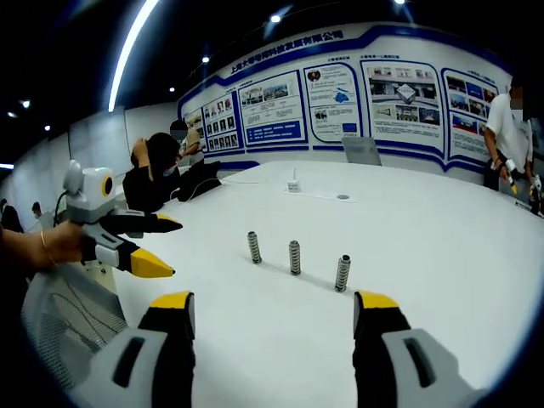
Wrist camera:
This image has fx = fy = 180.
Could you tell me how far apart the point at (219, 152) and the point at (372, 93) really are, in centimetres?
Just about 297.8 centimetres.

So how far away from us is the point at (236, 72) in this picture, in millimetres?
It's 2360 millimetres away.

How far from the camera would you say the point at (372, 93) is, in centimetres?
Looks like 149.9 centimetres.

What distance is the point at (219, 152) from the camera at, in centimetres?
Estimated at 343.3 centimetres.

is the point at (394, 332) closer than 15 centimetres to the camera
yes

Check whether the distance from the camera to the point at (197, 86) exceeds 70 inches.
yes

